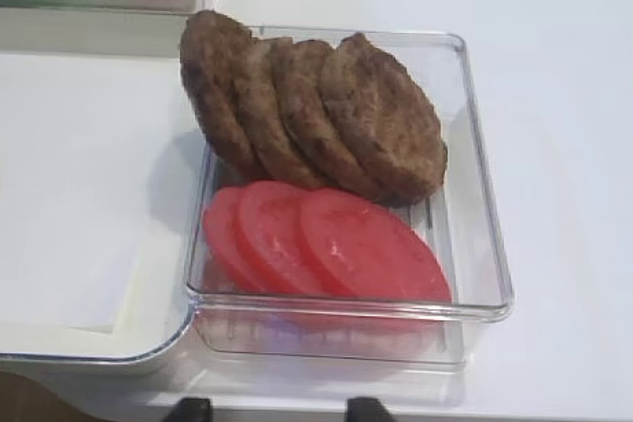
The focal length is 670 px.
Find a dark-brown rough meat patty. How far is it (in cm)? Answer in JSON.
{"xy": [385, 120], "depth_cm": 34.3}
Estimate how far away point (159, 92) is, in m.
0.415
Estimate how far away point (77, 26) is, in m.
0.425
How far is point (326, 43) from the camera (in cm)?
35.7
